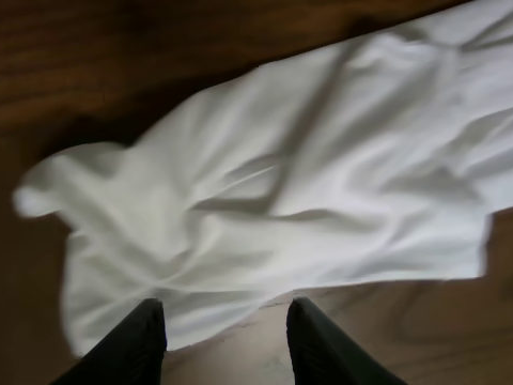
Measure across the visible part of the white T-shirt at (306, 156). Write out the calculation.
Actual size ≈ 15.6 cm
Edge pixels: (278, 61), (345, 284)
Size in the image = √((345 − 278)² + (284 − 61)²) = 233 px
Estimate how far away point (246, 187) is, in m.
0.212
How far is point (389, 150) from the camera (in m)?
0.207
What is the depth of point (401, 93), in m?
0.206
